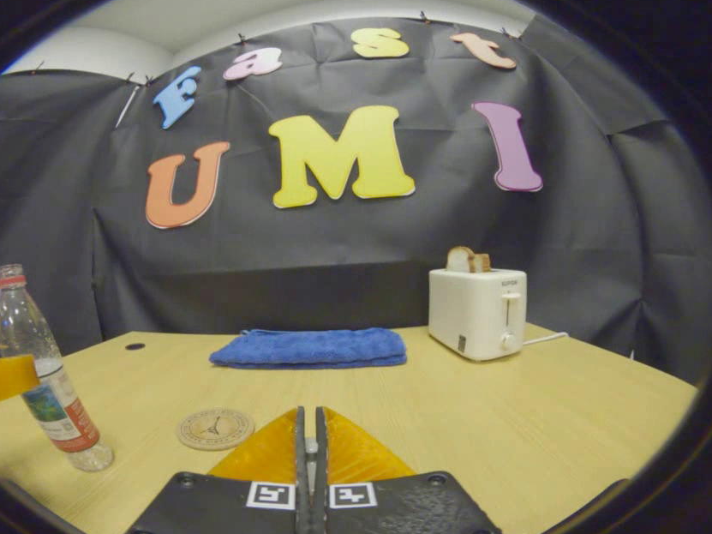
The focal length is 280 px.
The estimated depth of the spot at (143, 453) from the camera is 13.8cm.
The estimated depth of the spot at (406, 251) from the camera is 63.7cm.
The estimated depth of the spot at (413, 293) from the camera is 64.3cm.
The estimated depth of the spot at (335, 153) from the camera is 66.7cm.
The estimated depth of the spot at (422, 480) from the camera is 6.0cm.
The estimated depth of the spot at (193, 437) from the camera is 18.5cm.
